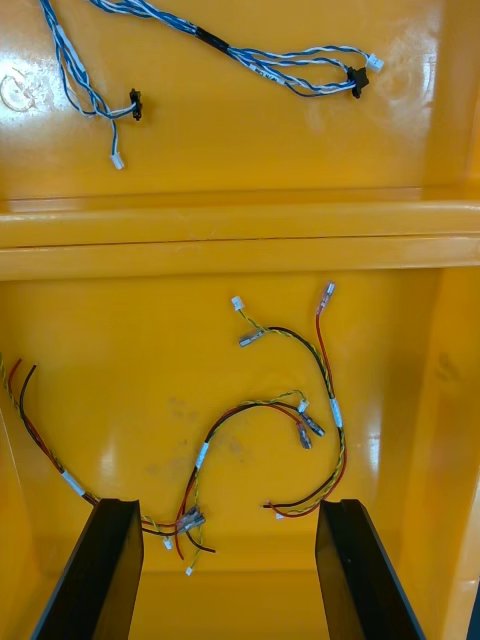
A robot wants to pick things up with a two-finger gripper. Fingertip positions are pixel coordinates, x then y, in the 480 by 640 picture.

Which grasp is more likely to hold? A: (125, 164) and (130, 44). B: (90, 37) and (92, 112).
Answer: A

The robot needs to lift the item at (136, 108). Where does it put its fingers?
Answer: [[116, 70], [120, 141]]

